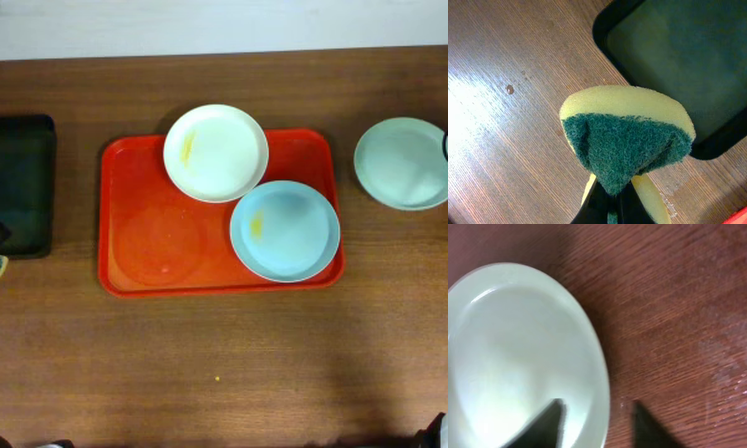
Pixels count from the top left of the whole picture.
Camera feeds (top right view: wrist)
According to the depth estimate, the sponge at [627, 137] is 71 millimetres from the camera.
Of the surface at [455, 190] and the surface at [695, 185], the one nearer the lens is the surface at [695, 185].
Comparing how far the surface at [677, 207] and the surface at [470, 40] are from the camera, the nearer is the surface at [677, 207].
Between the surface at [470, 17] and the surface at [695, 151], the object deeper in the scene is the surface at [470, 17].
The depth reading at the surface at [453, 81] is 284 millimetres.
